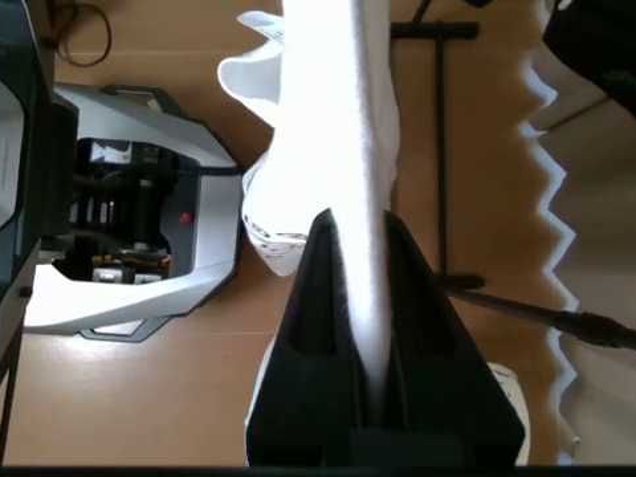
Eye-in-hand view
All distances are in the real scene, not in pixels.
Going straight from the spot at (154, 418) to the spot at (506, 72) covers 1.316 m.
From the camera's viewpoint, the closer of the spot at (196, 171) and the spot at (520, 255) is the spot at (196, 171).
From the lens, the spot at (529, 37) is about 1.168 m away.
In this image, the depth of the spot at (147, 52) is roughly 1.148 m.
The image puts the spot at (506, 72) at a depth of 1.167 m.
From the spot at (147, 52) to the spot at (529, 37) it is 1.044 m.
